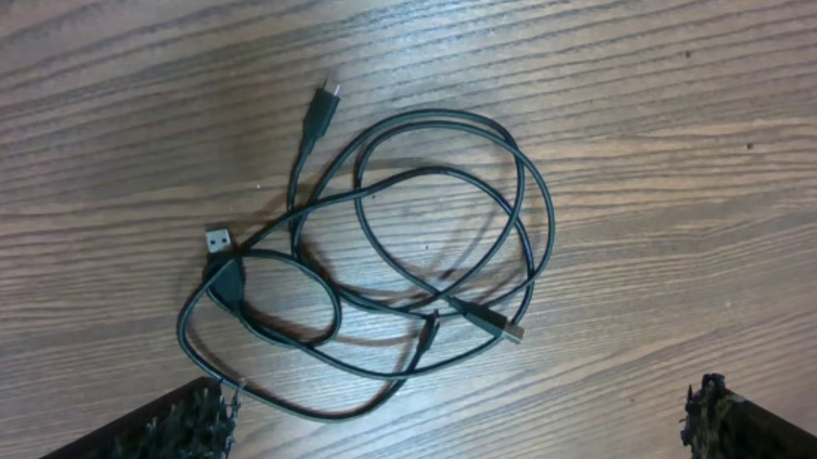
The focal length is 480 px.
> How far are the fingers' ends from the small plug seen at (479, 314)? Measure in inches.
7.8
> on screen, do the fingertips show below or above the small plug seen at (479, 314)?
below
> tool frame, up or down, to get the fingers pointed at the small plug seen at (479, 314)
down
